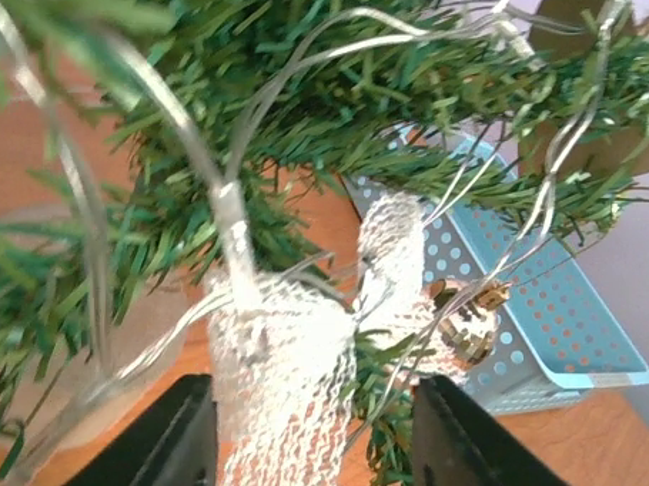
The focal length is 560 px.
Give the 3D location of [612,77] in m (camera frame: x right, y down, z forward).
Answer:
(0.078, -0.045, 0.149)

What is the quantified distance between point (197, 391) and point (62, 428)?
0.02m

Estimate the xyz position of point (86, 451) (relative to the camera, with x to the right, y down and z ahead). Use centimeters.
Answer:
(-10.2, 8.9, 23.9)

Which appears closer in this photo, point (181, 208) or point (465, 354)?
point (181, 208)

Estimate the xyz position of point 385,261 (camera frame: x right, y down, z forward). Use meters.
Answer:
(0.016, 0.005, 0.149)

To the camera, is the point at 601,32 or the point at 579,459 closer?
the point at 601,32

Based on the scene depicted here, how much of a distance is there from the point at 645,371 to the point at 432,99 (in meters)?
0.45

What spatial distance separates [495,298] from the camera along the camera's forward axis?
223 mm

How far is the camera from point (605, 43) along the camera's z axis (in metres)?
0.15

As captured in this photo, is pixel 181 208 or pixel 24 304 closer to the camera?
pixel 24 304

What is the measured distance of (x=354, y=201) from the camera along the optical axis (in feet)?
1.75

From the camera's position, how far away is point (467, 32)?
0.456ft

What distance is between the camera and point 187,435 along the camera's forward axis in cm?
7.9

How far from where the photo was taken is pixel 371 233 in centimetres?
15.5

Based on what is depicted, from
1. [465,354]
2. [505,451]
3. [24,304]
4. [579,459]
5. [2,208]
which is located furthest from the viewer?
[579,459]

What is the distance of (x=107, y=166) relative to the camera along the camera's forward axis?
1.156ft

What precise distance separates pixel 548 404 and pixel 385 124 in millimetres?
399

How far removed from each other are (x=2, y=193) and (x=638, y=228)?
2.273ft

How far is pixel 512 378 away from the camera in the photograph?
0.39m

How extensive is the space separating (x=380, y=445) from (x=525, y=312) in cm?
48.5

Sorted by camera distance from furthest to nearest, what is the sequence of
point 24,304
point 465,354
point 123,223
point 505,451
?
point 465,354 → point 123,223 → point 24,304 → point 505,451

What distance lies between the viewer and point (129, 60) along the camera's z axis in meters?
0.07

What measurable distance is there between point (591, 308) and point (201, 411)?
1.772 feet
